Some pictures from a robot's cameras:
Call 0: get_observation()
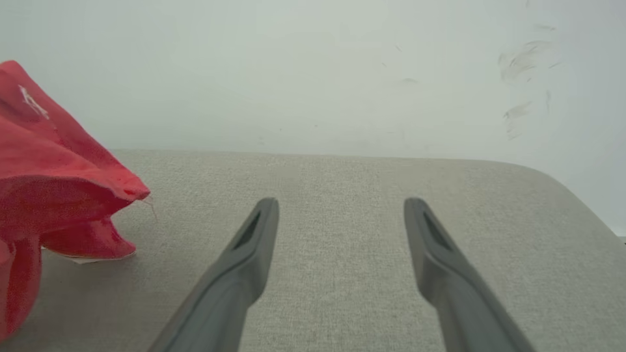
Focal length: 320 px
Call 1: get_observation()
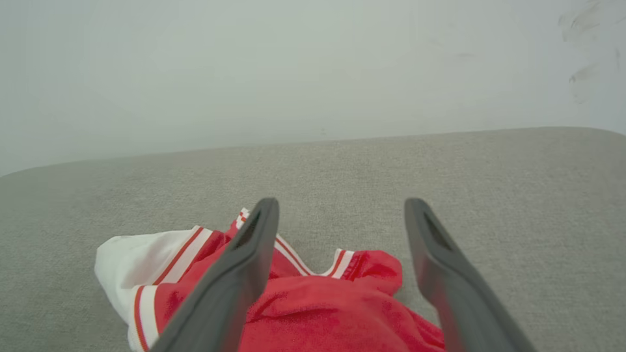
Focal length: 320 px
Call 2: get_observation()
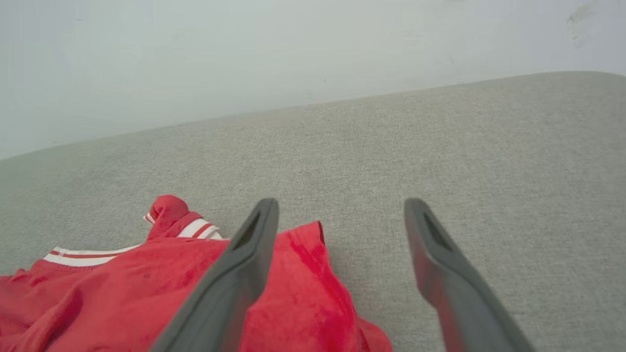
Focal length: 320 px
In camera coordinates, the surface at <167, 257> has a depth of 0.199 m.
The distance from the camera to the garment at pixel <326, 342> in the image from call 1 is 0.161 m.
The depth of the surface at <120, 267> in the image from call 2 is 0.197 m.
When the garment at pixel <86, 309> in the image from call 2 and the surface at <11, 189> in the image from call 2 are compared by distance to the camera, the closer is the garment at pixel <86, 309> in the image from call 2.
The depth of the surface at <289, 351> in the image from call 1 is 0.165 m.
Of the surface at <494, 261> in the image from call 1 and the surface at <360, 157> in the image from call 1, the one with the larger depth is the surface at <360, 157> in the image from call 1.
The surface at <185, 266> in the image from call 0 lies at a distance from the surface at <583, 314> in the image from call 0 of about 0.327 m.
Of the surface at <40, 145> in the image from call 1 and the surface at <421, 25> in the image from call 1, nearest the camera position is the surface at <421, 25> in the image from call 1.
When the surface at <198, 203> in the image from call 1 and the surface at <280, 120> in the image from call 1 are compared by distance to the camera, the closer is the surface at <198, 203> in the image from call 1.
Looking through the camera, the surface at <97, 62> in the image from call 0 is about 0.567 m away.
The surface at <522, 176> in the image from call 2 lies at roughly 0.258 m from the camera.
